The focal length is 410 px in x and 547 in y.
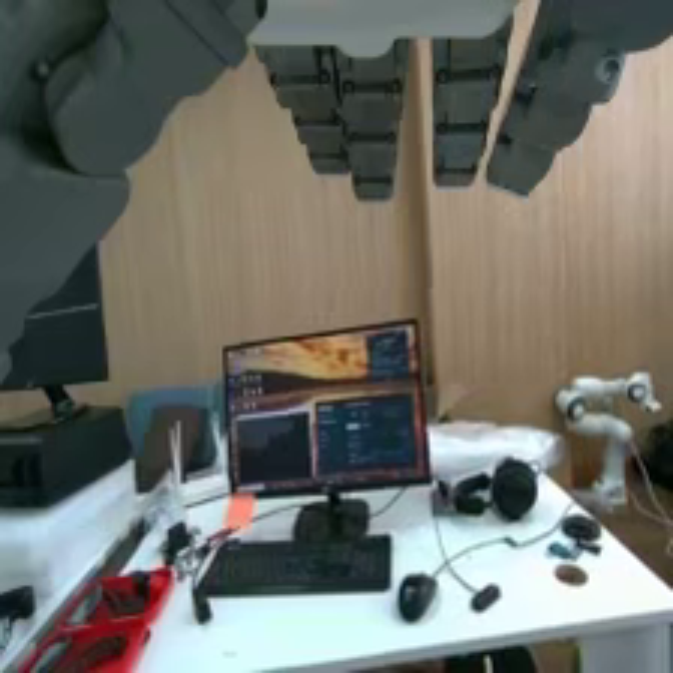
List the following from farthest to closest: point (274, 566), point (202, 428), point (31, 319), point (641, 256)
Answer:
point (641, 256)
point (202, 428)
point (31, 319)
point (274, 566)

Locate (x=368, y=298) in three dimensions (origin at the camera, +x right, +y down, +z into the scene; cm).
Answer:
(17.6, -17.7, 268.4)

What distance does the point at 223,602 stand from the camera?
88.2cm

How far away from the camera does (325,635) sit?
0.760m

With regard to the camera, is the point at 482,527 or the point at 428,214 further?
the point at 428,214

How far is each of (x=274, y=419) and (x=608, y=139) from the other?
257.3 cm

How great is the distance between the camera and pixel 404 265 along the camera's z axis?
2.682m

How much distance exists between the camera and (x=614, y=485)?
7.906ft

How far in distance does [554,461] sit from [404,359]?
0.506 metres

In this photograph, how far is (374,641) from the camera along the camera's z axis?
0.732 metres

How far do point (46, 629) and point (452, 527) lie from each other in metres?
0.934

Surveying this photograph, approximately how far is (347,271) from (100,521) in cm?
182.3

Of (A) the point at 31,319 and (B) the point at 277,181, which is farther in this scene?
(B) the point at 277,181

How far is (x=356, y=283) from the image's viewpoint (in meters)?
2.679

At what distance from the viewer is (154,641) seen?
80.4 centimetres

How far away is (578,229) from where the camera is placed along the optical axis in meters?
2.543

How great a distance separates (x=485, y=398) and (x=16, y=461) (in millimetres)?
2284

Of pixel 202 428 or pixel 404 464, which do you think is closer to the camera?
pixel 404 464

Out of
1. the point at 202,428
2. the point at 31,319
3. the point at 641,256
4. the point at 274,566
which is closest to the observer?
the point at 274,566

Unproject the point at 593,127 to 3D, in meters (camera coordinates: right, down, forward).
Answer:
(1.565, -0.969, 2.528)

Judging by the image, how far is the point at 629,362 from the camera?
2.607m

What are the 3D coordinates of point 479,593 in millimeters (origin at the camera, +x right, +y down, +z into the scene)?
(267, 376, 789)

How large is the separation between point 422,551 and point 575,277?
2153 mm
